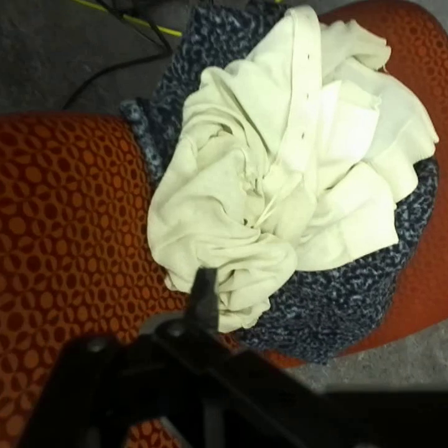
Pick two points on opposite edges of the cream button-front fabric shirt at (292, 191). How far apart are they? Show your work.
True span ≈ 26.5 cm
Endpoints: (222, 69), (336, 267)
Span in the image = √((336 - 222)² + (267 - 69)²) = 228 px
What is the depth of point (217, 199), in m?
0.443
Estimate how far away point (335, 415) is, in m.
0.077
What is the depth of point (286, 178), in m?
0.481
